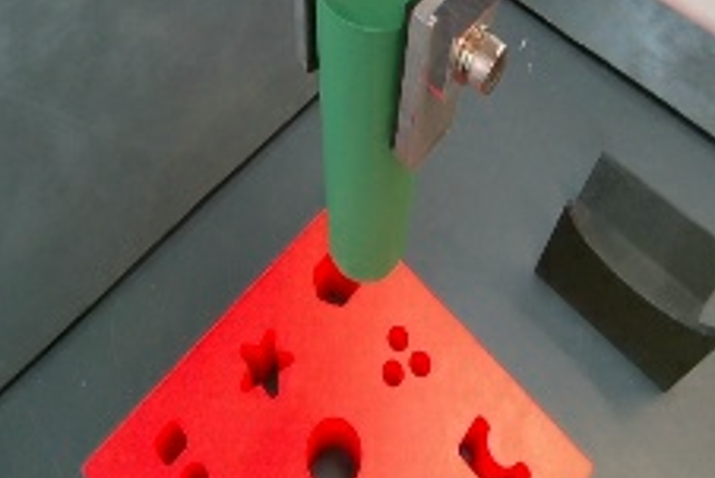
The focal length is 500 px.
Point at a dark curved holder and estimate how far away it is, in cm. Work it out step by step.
Pixel: (640, 261)
Opposite edges: (592, 323), (689, 219)
Span in the image = √((689 − 592)² + (323 − 219)²) = 142 px
True span ≈ 12.0 cm
Distance from the camera = focal length × true span / span in the image = 500 × 12.0 / 142 = 42.3 cm
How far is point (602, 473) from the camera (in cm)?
35.6
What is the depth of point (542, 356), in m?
0.398
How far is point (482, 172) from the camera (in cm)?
48.7
